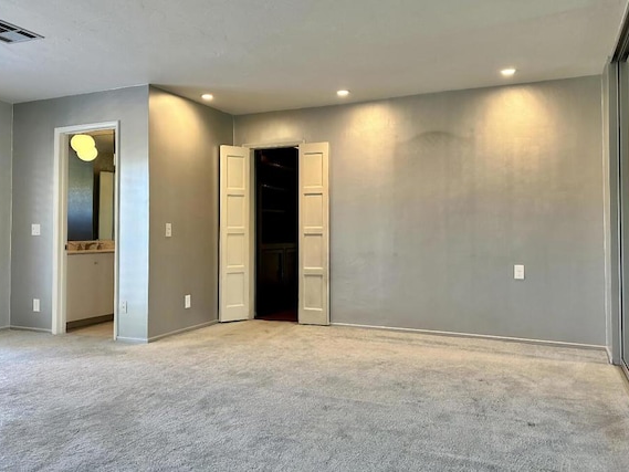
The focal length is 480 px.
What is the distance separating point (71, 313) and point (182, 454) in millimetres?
3549

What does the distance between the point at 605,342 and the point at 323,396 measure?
276 centimetres

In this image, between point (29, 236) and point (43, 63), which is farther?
point (29, 236)

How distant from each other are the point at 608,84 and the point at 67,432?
4460mm

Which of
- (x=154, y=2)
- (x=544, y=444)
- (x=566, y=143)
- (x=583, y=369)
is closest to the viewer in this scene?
(x=544, y=444)

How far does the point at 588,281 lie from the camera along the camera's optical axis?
429cm

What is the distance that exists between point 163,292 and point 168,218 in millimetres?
717

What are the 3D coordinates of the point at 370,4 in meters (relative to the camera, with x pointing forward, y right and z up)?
(2.92, 0.34, 1.39)

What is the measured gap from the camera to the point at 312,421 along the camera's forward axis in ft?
8.31

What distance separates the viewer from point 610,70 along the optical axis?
12.8 ft

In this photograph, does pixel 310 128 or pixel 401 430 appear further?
pixel 310 128

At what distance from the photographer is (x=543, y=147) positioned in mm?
4447

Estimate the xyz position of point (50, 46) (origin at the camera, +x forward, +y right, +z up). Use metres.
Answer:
(3.53, -1.95, 1.40)

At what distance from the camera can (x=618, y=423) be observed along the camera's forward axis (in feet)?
8.43

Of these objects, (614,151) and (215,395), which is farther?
(614,151)

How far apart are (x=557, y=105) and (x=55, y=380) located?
4.63 m

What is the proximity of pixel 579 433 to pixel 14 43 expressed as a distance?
4.33 metres

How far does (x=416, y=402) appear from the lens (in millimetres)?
2847

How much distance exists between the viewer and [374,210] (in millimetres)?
5089

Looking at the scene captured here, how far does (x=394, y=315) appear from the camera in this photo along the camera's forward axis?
16.4ft

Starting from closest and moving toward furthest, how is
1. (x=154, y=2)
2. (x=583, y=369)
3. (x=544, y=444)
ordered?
(x=544, y=444), (x=154, y=2), (x=583, y=369)

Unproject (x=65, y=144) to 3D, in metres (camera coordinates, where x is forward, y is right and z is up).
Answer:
(4.95, -2.57, 0.95)

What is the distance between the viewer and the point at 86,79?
429 centimetres
